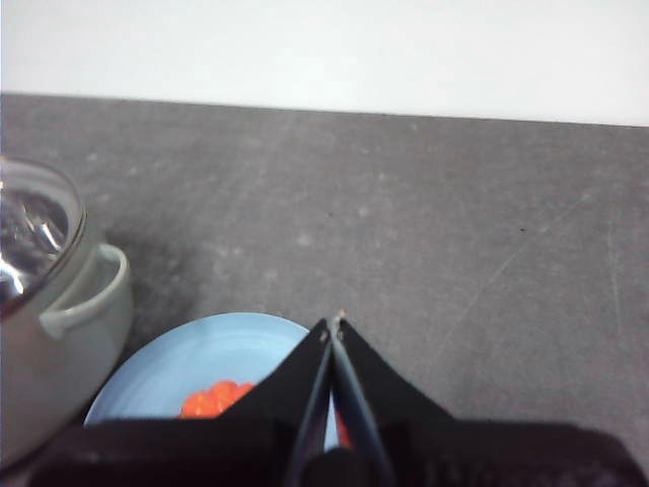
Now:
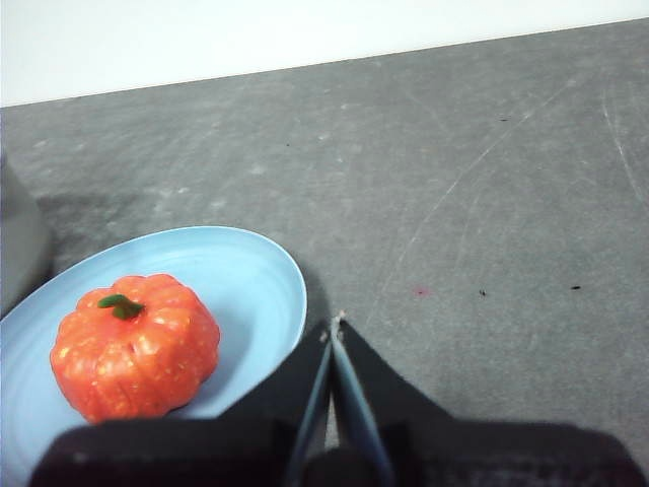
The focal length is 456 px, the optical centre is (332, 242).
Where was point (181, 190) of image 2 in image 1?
[236, 250]
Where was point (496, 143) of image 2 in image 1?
[514, 257]
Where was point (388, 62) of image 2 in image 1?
[423, 126]
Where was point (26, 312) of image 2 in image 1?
[121, 380]
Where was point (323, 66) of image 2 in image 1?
[362, 116]
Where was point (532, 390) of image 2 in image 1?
out of view
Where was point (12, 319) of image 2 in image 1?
[111, 386]
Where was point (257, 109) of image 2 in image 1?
[300, 160]
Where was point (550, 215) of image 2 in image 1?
[551, 350]
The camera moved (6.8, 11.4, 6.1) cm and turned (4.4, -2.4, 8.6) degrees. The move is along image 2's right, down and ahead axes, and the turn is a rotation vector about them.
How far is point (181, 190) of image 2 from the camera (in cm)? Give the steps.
Same point in image 1: (236, 250)
Lens distortion: small
With the camera's turn undone = (236, 250) rotated by (-4.4, 2.4, -8.6) degrees = (260, 298)
Shift in y = 298 - 190 = 108 px
Pixels from centre = 298 - 242 = 56 px
Depth = (focal length * move down - pixels from centre * move ahead) / shift = (456 * 11.4 - 56 * 6.1) / 108 = (5198.4 - 341.6) / 108 = 4856.8 / 108 = 45.0 cm
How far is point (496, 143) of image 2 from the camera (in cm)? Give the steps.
Same point in image 1: (514, 257)
Lens distortion: small
With the camera's turn undone = (514, 257) rotated by (-4.4, 2.4, -8.6) degrees = (540, 263)
Shift in y = 263 - 143 = 120 px
Pixels from centre = 263 - 242 = 21 px
Depth = (focal length * move down - pixels from centre * move ahead) / shift = (456 * 11.4 - 21 * 6.1) / 120 = (5198.4 - 128.1) / 120 = 5070.3 / 120 = 42.3 cm
